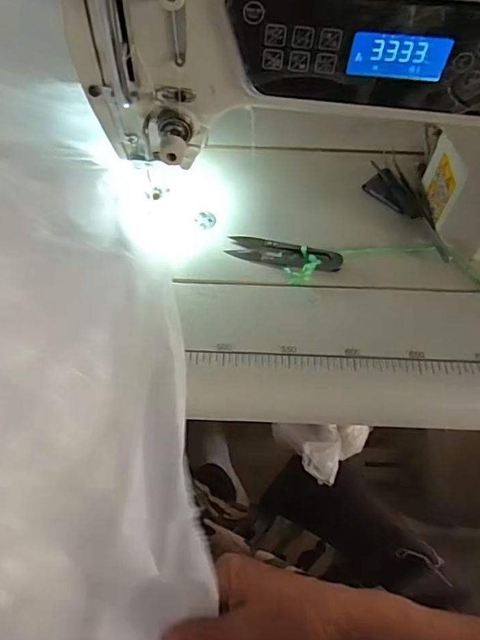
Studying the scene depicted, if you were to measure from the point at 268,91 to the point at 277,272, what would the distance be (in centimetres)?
15.2

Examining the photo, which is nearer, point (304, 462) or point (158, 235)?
point (158, 235)

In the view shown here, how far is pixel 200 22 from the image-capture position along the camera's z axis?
274mm

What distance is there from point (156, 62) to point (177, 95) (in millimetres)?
23

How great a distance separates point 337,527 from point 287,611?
205 millimetres

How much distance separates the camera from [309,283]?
1.323 ft

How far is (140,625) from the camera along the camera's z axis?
268mm

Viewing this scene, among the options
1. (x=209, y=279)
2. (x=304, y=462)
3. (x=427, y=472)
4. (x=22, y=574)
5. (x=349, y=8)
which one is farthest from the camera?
(x=427, y=472)

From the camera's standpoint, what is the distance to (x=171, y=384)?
341 mm

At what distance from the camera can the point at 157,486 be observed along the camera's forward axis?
0.319m

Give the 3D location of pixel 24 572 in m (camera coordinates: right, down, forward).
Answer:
(-0.085, 0.099, 0.190)

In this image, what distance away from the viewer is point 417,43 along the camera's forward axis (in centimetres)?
27.8

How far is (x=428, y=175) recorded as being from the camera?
1.475ft

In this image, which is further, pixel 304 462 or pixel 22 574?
pixel 304 462

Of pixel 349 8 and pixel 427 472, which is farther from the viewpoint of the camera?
pixel 427 472

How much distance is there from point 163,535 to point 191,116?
0.280 m

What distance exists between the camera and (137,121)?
1.108 ft

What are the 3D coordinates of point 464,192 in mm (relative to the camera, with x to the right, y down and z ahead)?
(180, -102, 387)

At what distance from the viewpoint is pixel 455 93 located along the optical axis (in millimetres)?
295

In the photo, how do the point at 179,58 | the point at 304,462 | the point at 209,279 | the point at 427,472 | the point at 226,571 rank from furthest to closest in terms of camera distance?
the point at 427,472, the point at 304,462, the point at 209,279, the point at 226,571, the point at 179,58

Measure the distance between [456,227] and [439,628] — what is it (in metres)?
0.294

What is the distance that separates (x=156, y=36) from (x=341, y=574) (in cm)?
46.9

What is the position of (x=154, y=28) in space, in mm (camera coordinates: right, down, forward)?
(-51, -174, 283)
